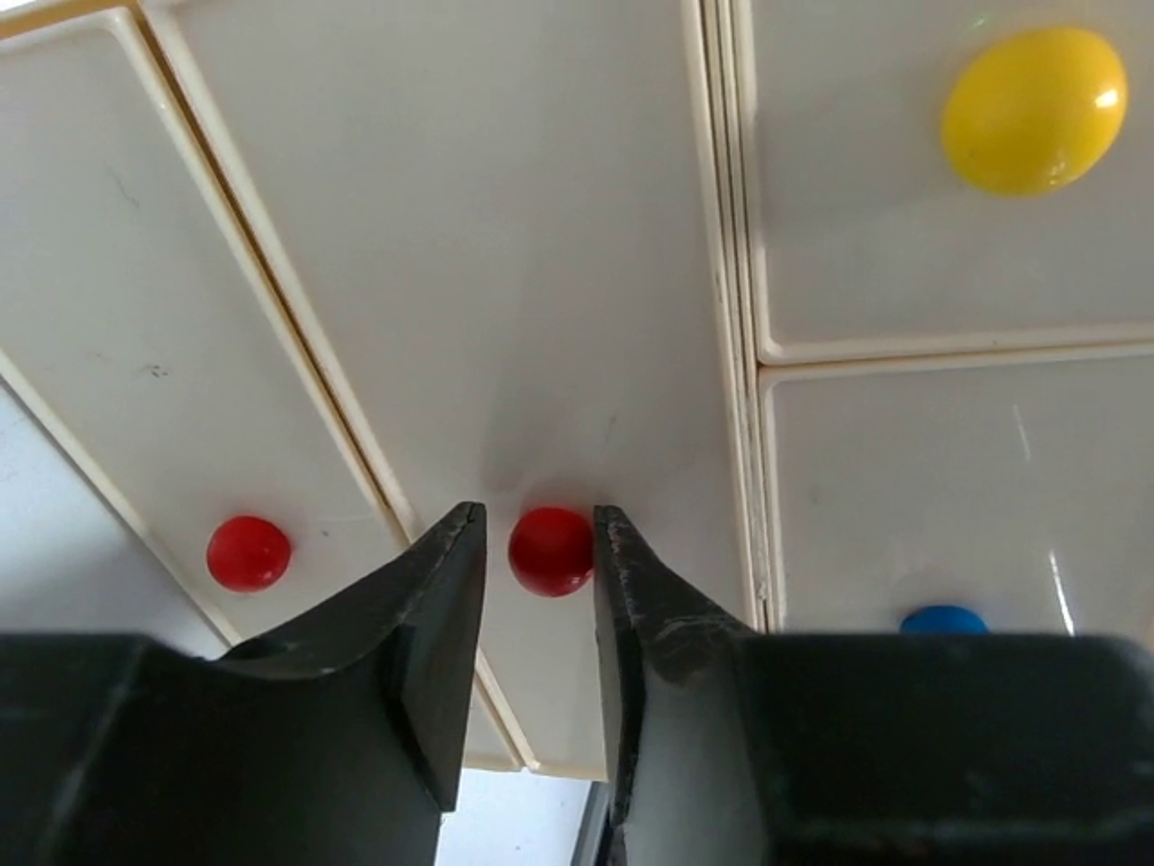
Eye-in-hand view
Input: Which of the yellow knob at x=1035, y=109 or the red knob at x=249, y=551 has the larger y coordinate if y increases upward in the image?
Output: the yellow knob
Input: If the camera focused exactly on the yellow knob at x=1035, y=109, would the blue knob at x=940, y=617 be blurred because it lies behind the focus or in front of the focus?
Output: behind the focus
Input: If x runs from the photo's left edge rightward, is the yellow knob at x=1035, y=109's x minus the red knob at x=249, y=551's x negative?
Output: no
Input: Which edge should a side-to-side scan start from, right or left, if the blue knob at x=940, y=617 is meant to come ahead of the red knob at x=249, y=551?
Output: right
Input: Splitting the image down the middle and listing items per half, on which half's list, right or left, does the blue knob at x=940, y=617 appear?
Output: right
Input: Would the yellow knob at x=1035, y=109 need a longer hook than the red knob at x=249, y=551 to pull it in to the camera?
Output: no
